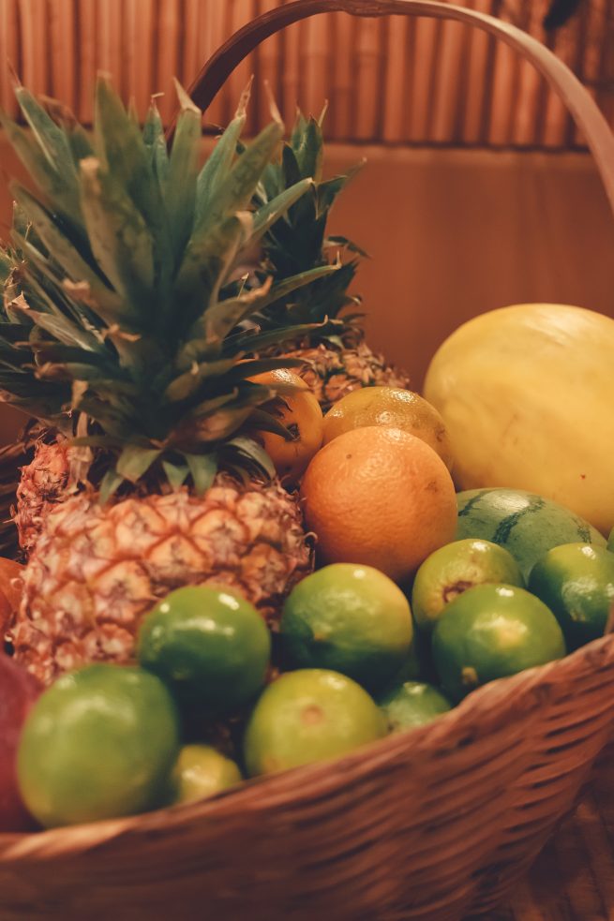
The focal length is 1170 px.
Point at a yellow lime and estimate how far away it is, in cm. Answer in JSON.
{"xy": [348, 623], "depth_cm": 48.4}
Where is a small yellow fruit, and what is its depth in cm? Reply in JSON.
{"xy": [390, 416], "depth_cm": 62.8}
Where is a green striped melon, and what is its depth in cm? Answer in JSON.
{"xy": [521, 523], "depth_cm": 61.5}
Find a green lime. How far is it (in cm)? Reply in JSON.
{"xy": [98, 746], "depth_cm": 41.5}
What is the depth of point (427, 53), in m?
0.869
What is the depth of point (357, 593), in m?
0.490
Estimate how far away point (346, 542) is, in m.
0.553
